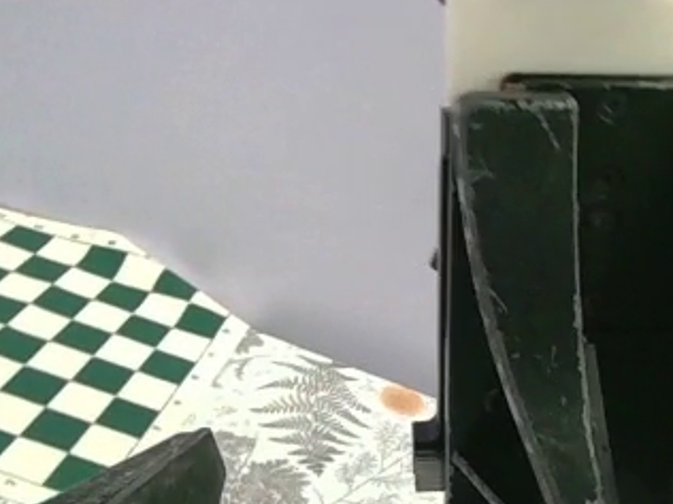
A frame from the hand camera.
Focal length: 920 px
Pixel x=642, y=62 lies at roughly 183 mm from the camera.
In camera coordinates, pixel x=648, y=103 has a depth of 172 mm.
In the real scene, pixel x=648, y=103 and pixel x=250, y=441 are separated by 603 mm, point to point.
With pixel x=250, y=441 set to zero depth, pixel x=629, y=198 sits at -557 mm.
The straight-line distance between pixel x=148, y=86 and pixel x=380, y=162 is 215 mm.
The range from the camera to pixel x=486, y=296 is 163 mm.
